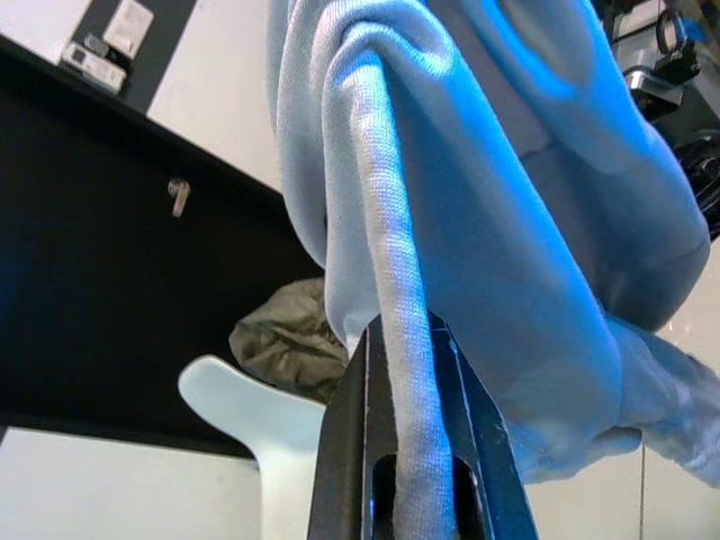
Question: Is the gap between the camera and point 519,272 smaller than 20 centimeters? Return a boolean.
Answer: True

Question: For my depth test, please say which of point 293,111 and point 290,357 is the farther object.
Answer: Point 290,357.

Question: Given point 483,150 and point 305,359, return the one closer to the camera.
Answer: Point 483,150.

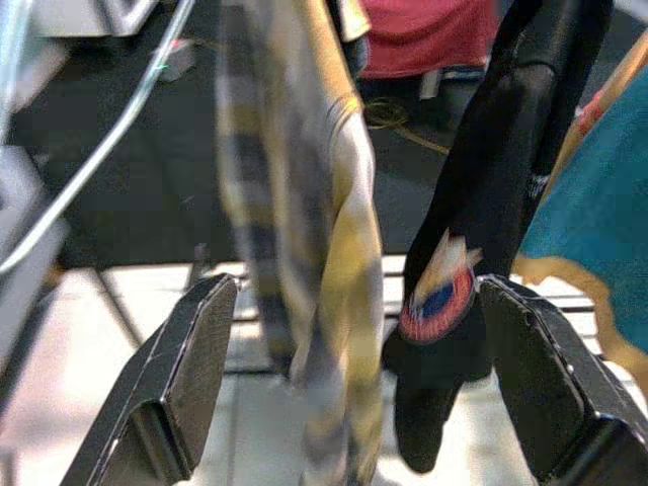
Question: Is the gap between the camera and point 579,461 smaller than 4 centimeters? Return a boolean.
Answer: False

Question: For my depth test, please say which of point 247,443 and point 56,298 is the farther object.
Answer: Point 56,298.

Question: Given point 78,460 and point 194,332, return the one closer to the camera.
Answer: Point 78,460.

